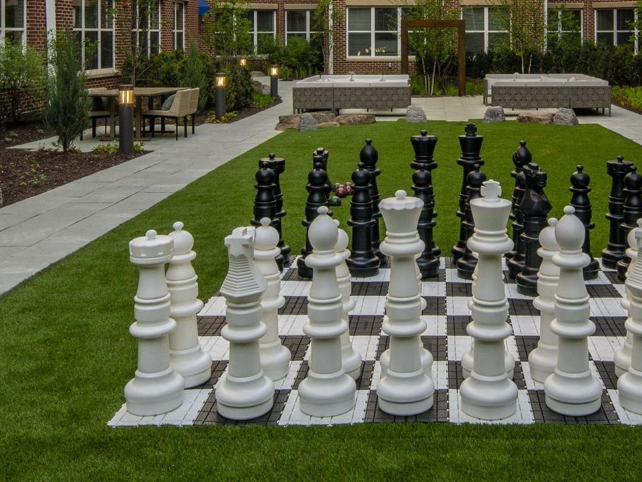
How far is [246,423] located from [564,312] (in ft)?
3.81

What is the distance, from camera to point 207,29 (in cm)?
2680

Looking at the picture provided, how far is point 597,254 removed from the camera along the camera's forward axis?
6.58 m

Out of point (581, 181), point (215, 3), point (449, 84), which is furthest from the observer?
point (449, 84)

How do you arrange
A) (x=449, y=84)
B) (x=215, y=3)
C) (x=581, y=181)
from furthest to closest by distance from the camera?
(x=449, y=84) > (x=215, y=3) > (x=581, y=181)

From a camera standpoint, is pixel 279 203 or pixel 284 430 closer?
pixel 284 430

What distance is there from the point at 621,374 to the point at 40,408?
219 cm

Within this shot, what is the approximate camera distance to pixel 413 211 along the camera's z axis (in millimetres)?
3810

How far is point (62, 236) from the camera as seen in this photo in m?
7.85

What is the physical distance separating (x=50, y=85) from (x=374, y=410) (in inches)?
450

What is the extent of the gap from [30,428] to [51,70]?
15.0m

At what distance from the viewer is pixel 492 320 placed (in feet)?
11.4

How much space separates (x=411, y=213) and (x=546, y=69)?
2871cm

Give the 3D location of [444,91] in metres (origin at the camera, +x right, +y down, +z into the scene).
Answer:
(3.58, -4.34, 29.51)

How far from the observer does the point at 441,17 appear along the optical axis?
106 feet

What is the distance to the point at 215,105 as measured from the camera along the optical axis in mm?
21979

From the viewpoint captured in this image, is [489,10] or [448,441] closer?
[448,441]

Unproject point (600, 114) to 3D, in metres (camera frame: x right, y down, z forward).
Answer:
(5.84, -2.65, 20.93)

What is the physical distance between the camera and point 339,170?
1173 cm

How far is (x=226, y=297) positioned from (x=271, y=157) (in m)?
2.34

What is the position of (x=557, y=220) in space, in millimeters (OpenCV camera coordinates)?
(885, -76, 3762)

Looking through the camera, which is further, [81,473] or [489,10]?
[489,10]

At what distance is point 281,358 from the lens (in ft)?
13.1
